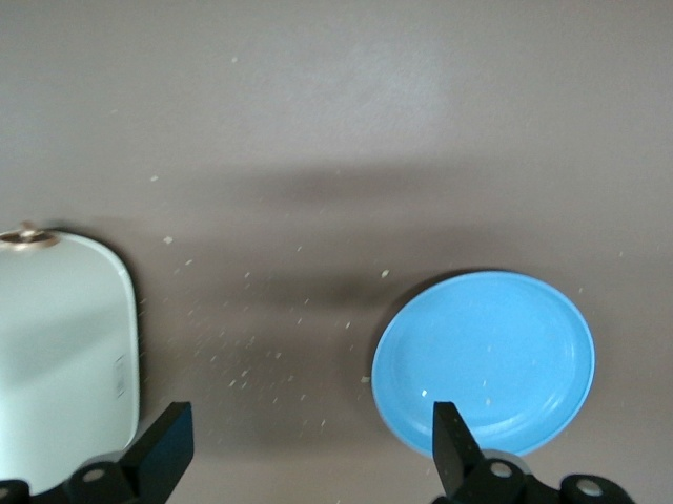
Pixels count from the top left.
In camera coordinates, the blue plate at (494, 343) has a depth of 38 cm.
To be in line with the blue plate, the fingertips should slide 15 cm to the right.
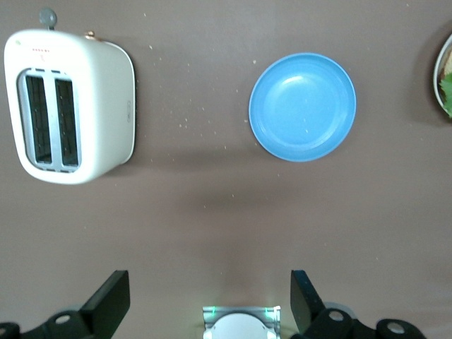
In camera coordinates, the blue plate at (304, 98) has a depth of 52 cm.
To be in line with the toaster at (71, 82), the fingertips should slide 23 cm to the left.
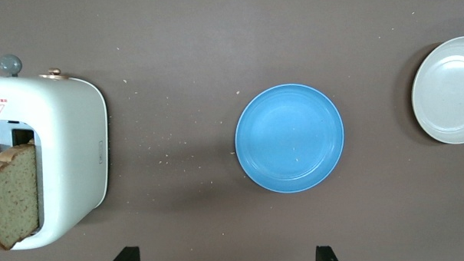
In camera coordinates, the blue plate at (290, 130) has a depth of 55 cm.
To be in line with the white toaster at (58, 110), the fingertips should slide 23 cm to the left.
